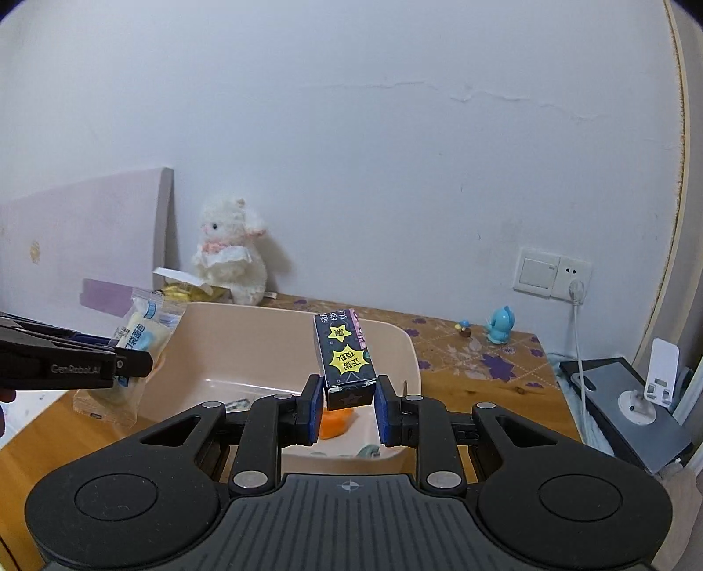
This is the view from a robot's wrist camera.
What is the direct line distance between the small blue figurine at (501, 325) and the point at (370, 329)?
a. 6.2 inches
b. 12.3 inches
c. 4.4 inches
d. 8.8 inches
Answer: b
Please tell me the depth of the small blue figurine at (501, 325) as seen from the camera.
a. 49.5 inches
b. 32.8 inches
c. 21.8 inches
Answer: c
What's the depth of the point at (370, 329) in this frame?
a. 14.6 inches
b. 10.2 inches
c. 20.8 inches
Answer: a
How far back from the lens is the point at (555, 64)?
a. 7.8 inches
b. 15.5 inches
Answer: b
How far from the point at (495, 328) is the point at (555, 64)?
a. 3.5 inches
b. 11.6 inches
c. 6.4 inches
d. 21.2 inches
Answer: d
